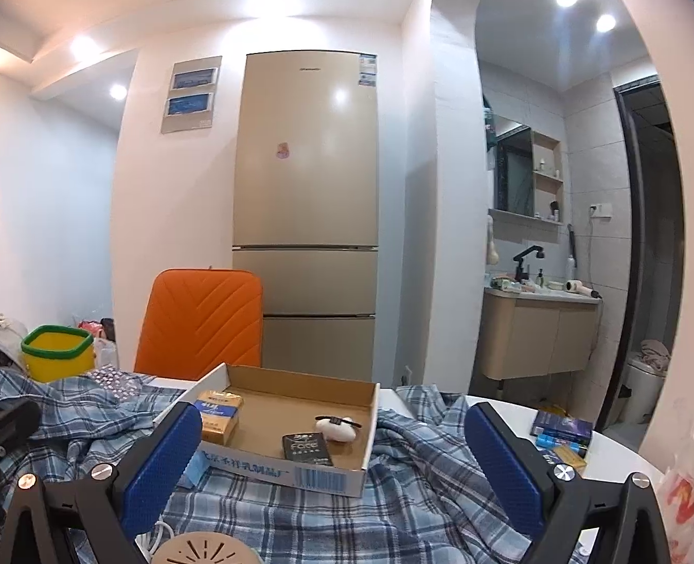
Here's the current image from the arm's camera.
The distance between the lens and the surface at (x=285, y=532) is 0.20 m.
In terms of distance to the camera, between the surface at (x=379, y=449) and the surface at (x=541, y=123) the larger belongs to the surface at (x=541, y=123).
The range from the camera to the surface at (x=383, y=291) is 1.67 m.
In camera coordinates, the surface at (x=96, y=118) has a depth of 2.18 m.
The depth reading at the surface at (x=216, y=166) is 1.49 m.
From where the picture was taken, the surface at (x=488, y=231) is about 1.25 m away.
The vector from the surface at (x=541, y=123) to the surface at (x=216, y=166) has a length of 2.05 m.
